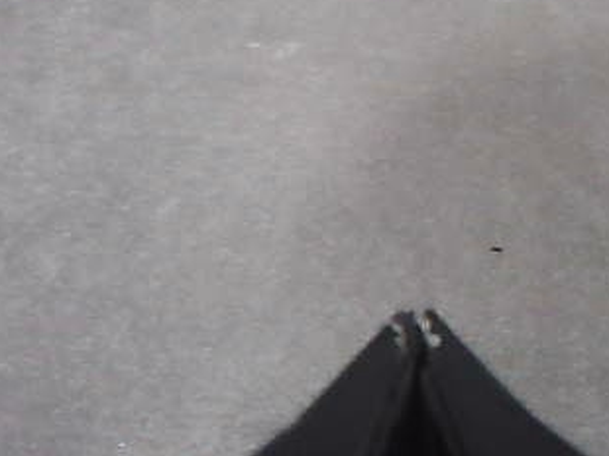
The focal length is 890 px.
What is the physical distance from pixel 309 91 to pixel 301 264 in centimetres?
10.3

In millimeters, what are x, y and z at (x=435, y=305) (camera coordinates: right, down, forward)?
(41, 24, 277)

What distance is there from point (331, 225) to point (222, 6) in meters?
0.168

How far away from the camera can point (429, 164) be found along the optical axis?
13.02 inches

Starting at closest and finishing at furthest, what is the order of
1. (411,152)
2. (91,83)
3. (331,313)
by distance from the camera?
1. (331,313)
2. (411,152)
3. (91,83)

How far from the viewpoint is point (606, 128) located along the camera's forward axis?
1.124ft

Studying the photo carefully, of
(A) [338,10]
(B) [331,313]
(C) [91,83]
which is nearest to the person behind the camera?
(B) [331,313]

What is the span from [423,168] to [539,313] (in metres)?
0.080

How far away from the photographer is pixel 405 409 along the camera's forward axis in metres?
0.111

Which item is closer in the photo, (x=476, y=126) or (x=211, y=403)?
(x=211, y=403)

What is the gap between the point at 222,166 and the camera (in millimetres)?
334

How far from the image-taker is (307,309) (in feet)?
0.913

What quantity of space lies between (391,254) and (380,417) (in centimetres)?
19.8

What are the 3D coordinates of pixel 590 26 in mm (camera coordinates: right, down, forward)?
(135, -95, 405)

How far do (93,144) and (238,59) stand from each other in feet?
0.258

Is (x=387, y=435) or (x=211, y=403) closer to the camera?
(x=387, y=435)

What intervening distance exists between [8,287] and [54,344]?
30 mm

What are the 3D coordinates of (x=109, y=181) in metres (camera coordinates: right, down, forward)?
(-0.069, -0.017, 0.329)

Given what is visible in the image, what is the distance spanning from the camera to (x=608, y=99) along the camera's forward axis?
35.8 cm

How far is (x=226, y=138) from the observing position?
1.138 feet

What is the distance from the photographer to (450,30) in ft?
1.336

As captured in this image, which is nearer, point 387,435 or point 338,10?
point 387,435

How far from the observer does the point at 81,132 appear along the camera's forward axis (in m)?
0.353
